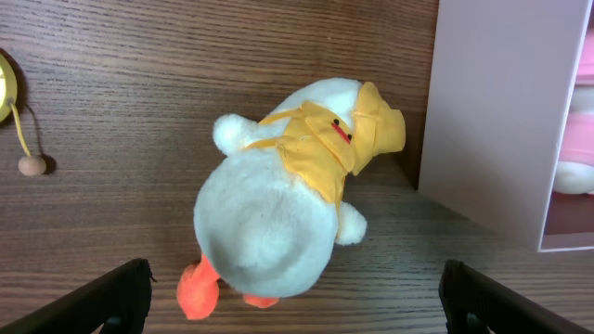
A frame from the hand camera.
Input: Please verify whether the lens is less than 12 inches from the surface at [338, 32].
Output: yes
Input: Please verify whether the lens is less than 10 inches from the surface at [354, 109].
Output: yes
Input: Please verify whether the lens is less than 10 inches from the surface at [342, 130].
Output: yes
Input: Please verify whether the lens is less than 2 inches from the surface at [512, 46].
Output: no
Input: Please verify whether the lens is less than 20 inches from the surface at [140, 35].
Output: yes
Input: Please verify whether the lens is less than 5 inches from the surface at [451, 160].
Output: no
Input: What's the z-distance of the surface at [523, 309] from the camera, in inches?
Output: around 2.5 inches
